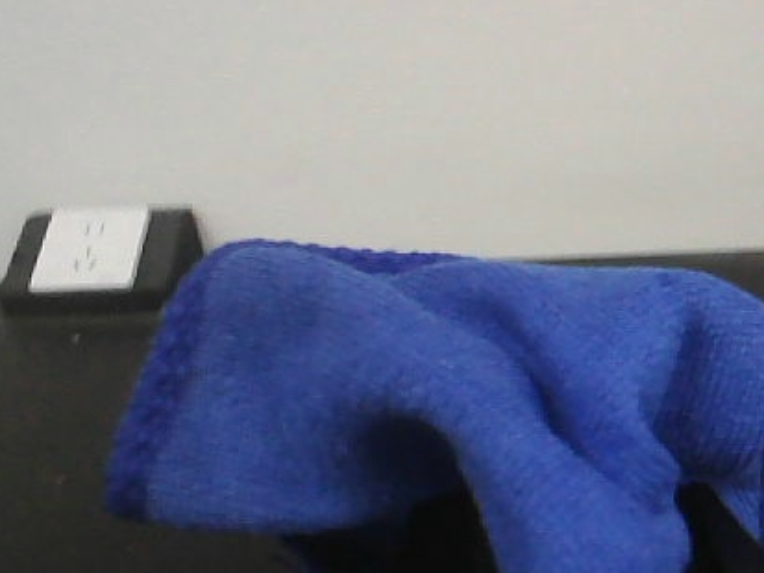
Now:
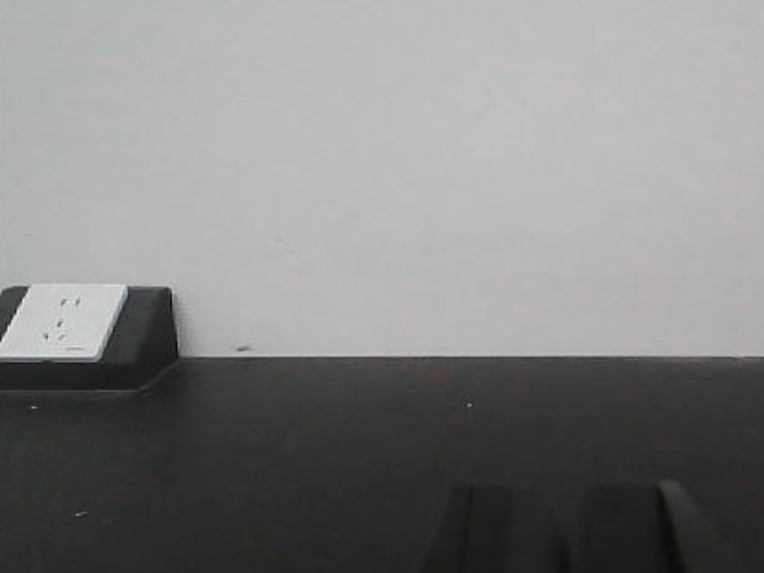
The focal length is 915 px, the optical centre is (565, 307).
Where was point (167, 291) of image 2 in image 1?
[189, 212]
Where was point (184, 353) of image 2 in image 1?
hidden
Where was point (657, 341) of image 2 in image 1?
[686, 238]
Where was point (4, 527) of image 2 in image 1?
[64, 481]
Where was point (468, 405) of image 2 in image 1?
hidden
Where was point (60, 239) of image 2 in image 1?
[75, 163]
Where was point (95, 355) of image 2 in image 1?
[127, 283]
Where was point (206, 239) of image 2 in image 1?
[222, 156]
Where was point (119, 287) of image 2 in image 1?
[141, 210]
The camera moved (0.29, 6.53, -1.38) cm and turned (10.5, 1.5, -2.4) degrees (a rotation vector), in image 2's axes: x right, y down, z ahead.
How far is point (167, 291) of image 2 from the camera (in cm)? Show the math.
Same point in image 1: (189, 212)
Lens distortion: small
Without the rotation = (189, 212) rotated by (-10.5, -1.5, 2.4) degrees = (163, 364)
Shift in y = 364 − 291 = 73 px
Pixels from centre = 364 − 307 = 57 px
Depth = (focal length × move down − pixels from centre × move ahead) ÷ shift = (915 × 6.53 − 57 × (-1.38)) ÷ 73 = (5974.95 − (-78.66)) ÷ 73 = 6053.61 ÷ 73 = 82.9 cm
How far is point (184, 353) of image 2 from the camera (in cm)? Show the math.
Same point in image 1: hidden, so can't triangulate
Estimated depth ≈ 86.7 cm
